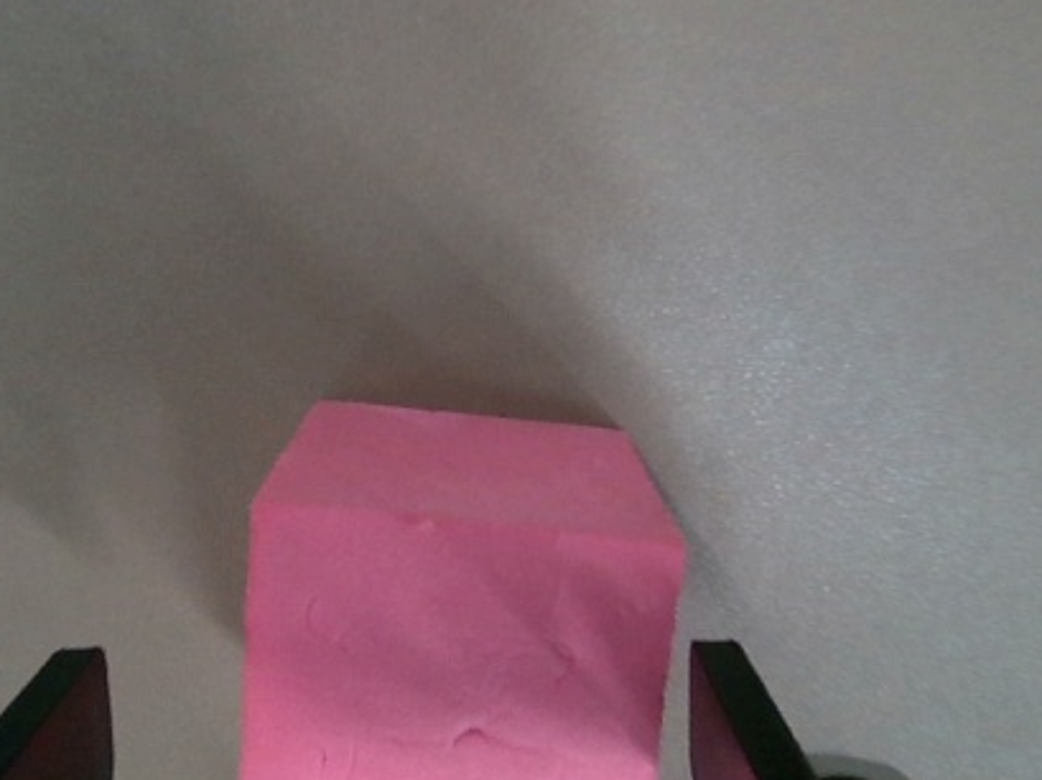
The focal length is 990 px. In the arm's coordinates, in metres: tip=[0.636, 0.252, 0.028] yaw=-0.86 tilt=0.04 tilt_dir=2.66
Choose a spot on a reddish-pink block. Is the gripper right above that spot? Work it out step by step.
Reddish-pink block: pixel (462, 709)
Spot straight below the gripper: (400, 661)
Offset right in the image ≈ 0.011 m
Offset up in the image ≈ 0.009 m, ignoring height (the point only appears below the landing spot because of the viewpoint)
Image right, in the arm's axes = (cos(yaw), sin(yaw)) = (cos(-0.86), sin(-0.86)) = (0.652, -0.758)
Image up, in the arm's axes = (-sin(yaw), cos(yaw)) = (0.758, 0.652)
Move = offset right × image right + offset up × image up = 0.011 × (0.652, -0.758) + 0.009 × (0.758, 0.652) = (0.014, -0.002) m
Goal = tip + move = (0.636, 0.252) + (0.014, -0.002) = (0.650, 0.250) m
Length of the move = √(0.014² + (-0.002)²) = 0.014 m
Lined up (within 0.02 m)? 0.014 < 0.02, so yes
